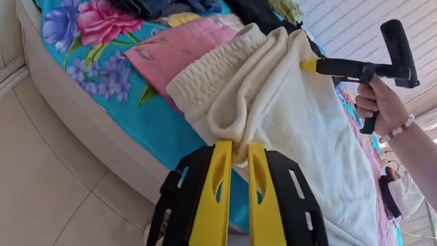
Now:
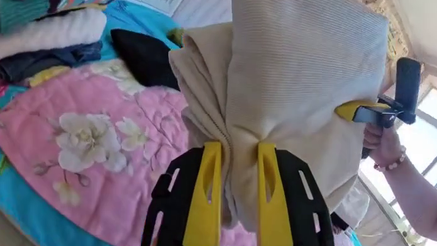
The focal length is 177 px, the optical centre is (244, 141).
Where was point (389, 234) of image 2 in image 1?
[427, 240]
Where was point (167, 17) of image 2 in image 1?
out of view
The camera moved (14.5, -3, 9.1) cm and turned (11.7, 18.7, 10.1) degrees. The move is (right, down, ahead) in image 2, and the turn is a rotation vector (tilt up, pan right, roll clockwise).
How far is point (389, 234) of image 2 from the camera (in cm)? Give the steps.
Match in image 1: (427, 240)
Lens distortion: too large to triangulate
Depth by eye ≈ 148.1 cm
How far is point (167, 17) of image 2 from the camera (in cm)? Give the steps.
Match in image 1: out of view, so can't triangulate
Depth by eye ≈ 153.9 cm
